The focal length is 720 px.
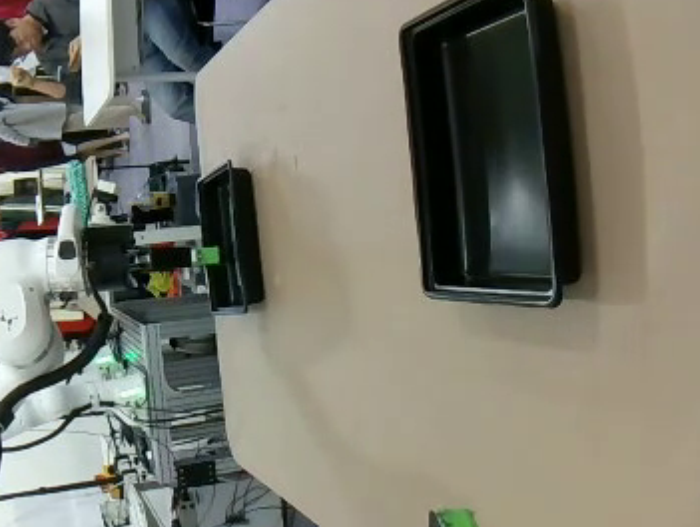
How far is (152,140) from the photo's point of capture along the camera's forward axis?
4.84 metres

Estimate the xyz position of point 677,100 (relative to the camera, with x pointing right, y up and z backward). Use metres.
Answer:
(0.162, 0.083, -0.329)

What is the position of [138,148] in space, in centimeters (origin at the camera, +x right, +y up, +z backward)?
(-153.4, 86.9, -514.0)

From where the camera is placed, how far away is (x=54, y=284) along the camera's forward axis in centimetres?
88.1

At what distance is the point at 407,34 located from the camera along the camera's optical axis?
48.5cm

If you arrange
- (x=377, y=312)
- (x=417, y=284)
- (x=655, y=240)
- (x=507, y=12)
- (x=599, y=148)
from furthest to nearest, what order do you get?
(x=377, y=312) → (x=417, y=284) → (x=507, y=12) → (x=599, y=148) → (x=655, y=240)

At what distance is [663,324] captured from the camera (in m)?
0.35

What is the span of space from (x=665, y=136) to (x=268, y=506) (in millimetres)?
3165

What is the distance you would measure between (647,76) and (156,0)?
253.0 cm

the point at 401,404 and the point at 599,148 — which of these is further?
the point at 401,404

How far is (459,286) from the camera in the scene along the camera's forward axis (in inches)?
18.48

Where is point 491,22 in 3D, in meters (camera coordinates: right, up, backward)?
(0.094, 0.156, -0.449)

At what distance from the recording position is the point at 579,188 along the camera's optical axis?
39.9 centimetres

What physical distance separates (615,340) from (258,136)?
564 mm

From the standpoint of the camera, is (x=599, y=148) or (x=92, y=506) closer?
(x=599, y=148)

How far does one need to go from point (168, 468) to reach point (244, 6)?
1.91 meters

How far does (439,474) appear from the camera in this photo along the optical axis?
0.55 m

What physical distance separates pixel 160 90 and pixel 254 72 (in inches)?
77.28

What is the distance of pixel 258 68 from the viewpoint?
2.714ft

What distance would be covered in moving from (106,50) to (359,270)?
4.821 ft

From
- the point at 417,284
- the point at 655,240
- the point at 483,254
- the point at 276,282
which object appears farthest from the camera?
the point at 276,282

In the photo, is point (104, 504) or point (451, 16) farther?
point (104, 504)

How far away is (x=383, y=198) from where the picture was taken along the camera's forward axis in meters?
0.60
